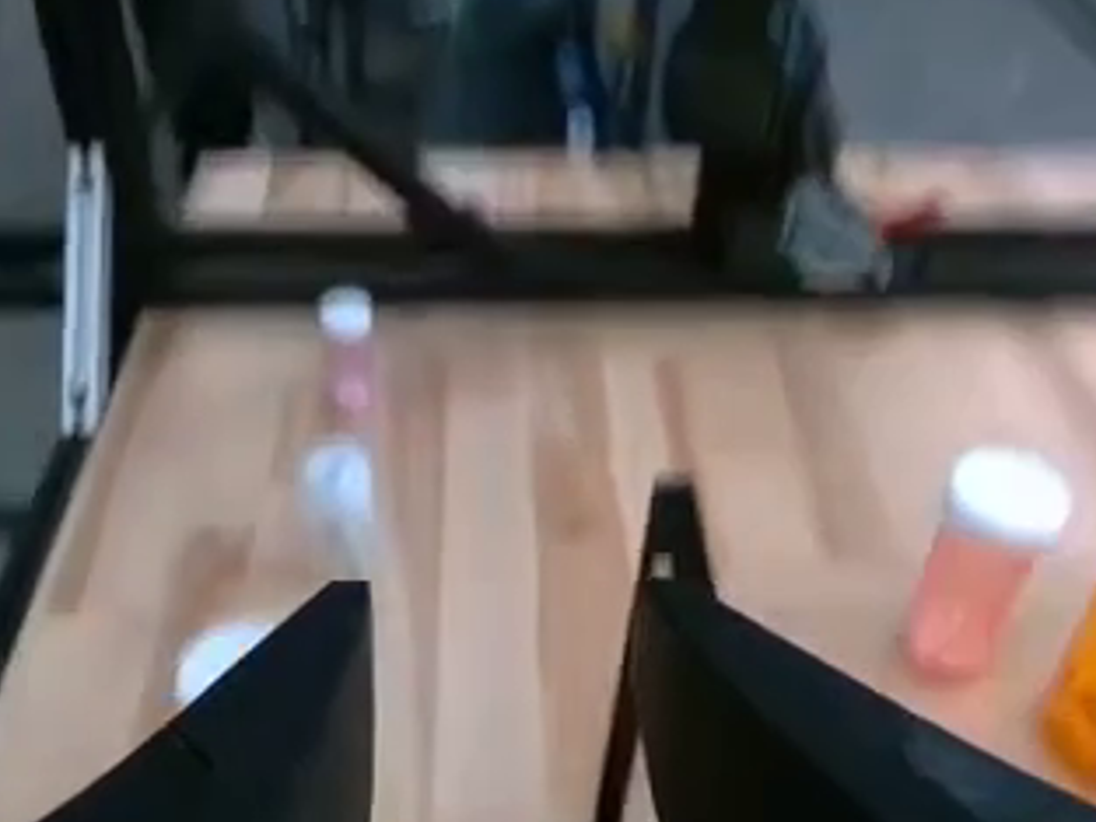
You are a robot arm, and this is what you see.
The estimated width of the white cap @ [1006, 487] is 2.8 cm.
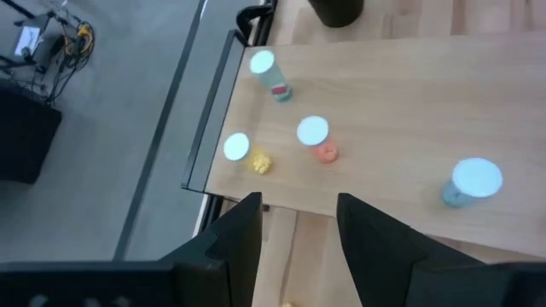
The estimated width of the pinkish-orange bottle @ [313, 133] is 2.0 cm.
